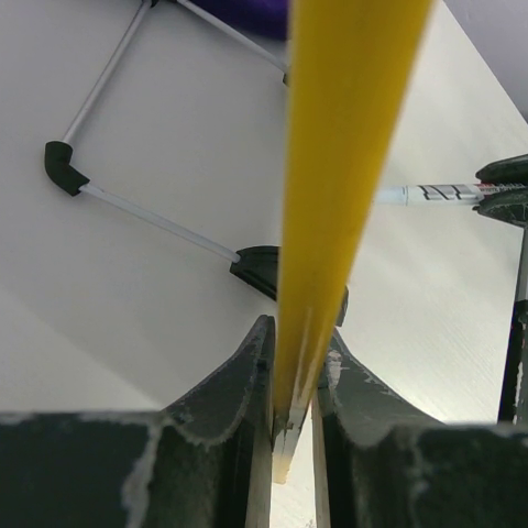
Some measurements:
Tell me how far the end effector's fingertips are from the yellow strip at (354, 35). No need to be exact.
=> Roughly 12 cm.
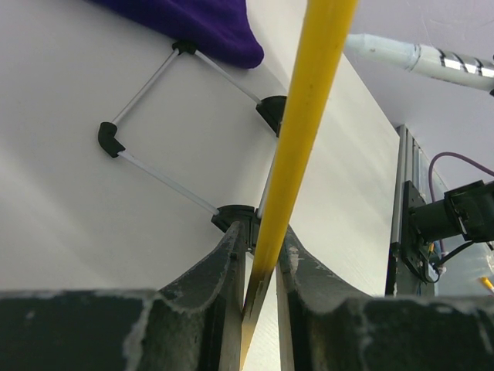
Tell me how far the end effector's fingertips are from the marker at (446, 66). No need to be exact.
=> Roughly 10 cm.
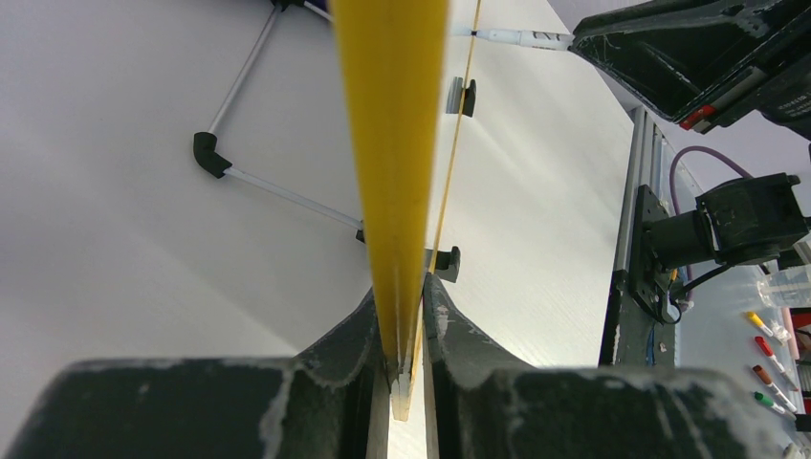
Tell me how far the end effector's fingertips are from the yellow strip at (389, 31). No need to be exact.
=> Roughly 12 cm.
